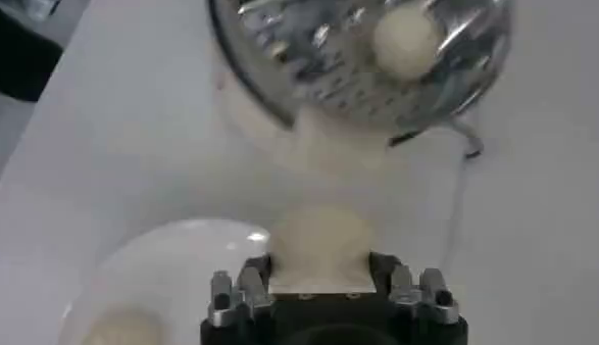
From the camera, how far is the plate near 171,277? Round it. Relative to the camera, the plate near 171,277 sits at a depth of 0.40 meters.
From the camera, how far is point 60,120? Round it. Relative to the camera, point 60,120 sits at a depth of 0.40 meters.
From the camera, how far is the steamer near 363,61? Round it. Relative to the camera, the steamer near 363,61 sits at a depth of 0.36 meters.
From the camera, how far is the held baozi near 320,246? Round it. Relative to the camera, the held baozi near 320,246 sits at a depth of 0.19 meters.
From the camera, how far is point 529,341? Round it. Relative to the camera, point 529,341 sits at a depth of 0.51 meters.
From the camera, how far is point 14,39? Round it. Relative to the camera, point 14,39 sits at a depth of 0.76 meters.
